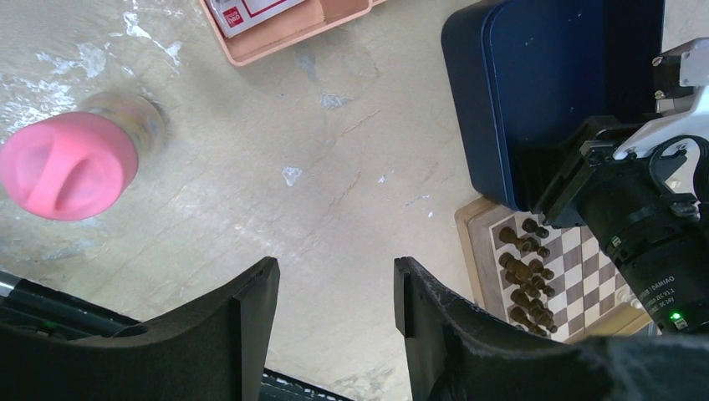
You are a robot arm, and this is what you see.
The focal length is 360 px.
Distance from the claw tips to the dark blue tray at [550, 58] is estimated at 33.2cm.
